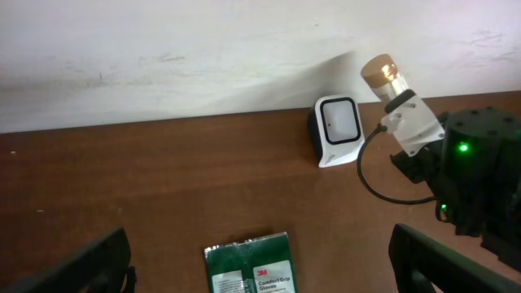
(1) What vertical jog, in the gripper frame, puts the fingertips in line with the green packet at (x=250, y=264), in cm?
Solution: You'd move 29.6 centimeters down.
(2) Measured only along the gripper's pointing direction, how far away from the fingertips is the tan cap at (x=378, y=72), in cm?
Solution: 32.8 centimeters more.
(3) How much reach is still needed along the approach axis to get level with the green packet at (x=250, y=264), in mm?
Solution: The green packet at (x=250, y=264): 237 millimeters.
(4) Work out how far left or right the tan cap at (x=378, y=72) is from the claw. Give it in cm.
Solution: Maybe 17.2 centimeters to the right.
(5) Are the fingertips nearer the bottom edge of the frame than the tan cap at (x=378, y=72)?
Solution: Yes.
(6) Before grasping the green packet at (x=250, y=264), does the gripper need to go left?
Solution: yes
